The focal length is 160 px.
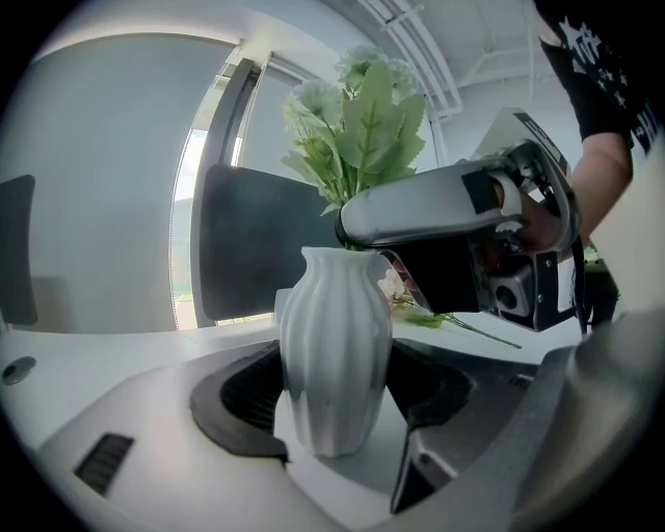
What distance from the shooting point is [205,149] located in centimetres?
34.6

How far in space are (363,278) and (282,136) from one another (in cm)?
64.8

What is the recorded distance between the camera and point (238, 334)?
20.8 cm

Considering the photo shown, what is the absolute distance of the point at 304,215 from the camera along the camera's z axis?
277 millimetres

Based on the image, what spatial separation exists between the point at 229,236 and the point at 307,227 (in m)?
0.13

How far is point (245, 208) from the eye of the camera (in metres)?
0.21

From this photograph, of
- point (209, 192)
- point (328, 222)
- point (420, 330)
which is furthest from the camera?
point (328, 222)

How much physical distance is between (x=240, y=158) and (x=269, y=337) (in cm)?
51.0

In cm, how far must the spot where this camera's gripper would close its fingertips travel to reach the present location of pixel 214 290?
19.7

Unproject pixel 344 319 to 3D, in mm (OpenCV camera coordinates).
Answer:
(7, 26, 74)

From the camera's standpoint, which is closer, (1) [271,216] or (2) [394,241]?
(2) [394,241]

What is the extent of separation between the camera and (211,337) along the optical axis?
0.19 meters

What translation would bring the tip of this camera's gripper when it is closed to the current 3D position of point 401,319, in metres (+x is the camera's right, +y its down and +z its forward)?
(0.127, 0.049, 0.166)

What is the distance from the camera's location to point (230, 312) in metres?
0.21

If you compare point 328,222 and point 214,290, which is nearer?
point 214,290

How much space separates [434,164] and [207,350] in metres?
2.05

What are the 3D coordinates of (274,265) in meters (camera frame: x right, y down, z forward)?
(-0.093, -0.001, 0.252)

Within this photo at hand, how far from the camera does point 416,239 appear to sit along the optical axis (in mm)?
67

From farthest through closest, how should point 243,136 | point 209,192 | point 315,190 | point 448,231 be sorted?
1. point 243,136
2. point 315,190
3. point 209,192
4. point 448,231

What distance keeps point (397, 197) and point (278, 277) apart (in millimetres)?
235

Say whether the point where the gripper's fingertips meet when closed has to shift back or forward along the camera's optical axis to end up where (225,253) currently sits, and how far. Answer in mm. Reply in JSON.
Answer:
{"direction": "forward", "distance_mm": 92}

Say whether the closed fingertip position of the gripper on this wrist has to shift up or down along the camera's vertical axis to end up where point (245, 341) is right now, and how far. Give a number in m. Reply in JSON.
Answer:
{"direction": "down", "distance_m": 0.053}

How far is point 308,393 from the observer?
0.07 m

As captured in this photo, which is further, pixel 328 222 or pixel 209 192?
pixel 328 222

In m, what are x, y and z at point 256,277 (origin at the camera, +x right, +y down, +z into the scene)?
(-0.118, 0.019, 0.234)

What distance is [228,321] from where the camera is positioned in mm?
224
